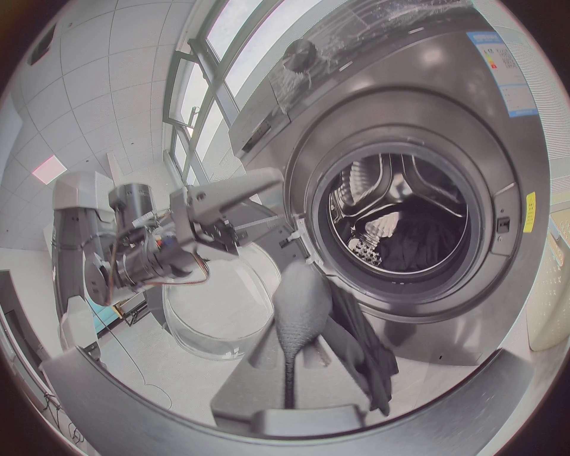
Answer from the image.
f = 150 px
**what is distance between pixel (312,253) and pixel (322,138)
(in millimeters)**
269

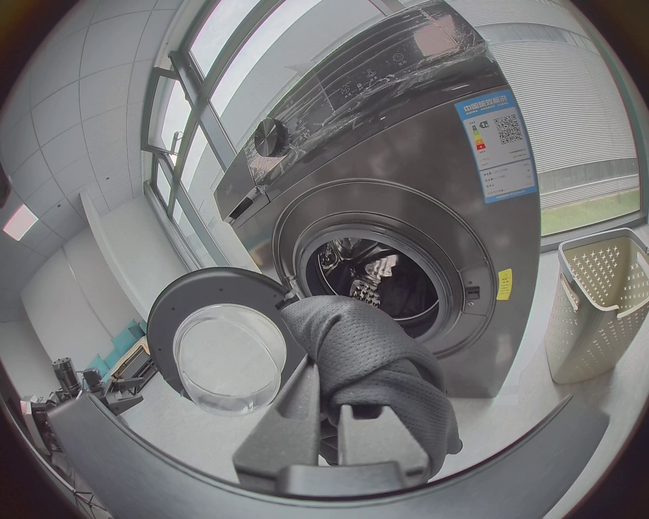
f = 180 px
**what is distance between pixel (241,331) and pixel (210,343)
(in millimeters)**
93

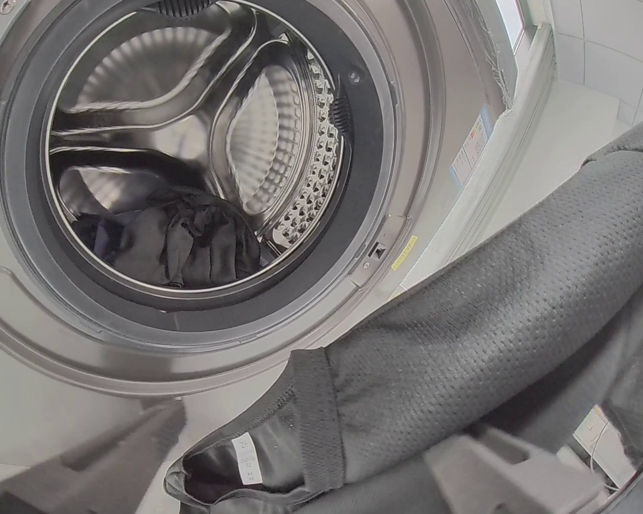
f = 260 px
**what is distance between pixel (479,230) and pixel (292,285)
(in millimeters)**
2140

